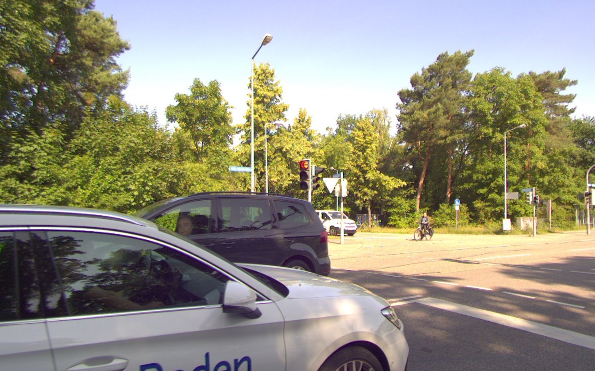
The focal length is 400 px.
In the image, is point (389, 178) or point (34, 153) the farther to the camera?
point (389, 178)

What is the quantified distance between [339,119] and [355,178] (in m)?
22.4

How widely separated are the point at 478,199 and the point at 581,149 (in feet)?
84.4

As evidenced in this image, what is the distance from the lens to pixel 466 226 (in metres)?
34.5

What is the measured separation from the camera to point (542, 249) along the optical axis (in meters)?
15.0

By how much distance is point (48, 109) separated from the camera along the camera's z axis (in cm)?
2011

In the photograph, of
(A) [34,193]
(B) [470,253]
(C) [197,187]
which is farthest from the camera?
(C) [197,187]

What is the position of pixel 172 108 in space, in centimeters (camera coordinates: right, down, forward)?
(-947, -560, 2961)

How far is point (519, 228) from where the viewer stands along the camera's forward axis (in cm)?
3433

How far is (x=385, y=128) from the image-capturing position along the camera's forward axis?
50896mm

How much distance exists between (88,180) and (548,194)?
40228 mm

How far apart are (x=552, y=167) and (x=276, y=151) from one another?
28799 mm

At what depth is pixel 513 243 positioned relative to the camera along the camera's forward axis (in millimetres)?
18240

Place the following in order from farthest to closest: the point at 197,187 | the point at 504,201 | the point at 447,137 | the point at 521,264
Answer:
the point at 447,137, the point at 504,201, the point at 197,187, the point at 521,264

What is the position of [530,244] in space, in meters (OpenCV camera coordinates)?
(10.04, 2.48, 17.55)

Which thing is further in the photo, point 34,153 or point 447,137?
point 447,137

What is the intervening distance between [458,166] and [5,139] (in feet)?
139

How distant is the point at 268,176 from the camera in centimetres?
2915

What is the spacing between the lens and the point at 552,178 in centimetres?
4270

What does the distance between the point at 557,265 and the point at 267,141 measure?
23.1 m

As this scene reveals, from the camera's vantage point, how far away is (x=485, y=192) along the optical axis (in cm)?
3922

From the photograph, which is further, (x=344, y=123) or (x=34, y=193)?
(x=344, y=123)

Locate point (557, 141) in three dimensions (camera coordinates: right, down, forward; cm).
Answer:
(2585, -424, 4100)
